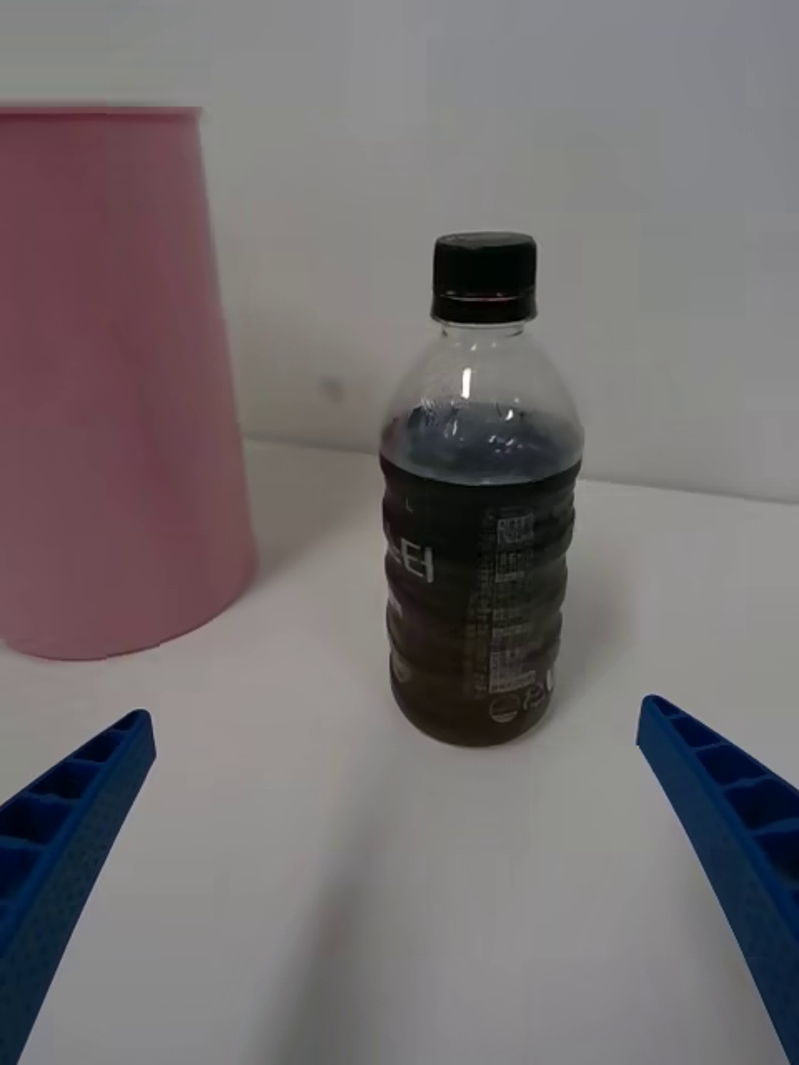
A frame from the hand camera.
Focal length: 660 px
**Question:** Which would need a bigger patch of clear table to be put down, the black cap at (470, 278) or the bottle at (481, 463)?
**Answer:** The bottle

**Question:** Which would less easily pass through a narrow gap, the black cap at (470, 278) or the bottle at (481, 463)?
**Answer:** The bottle

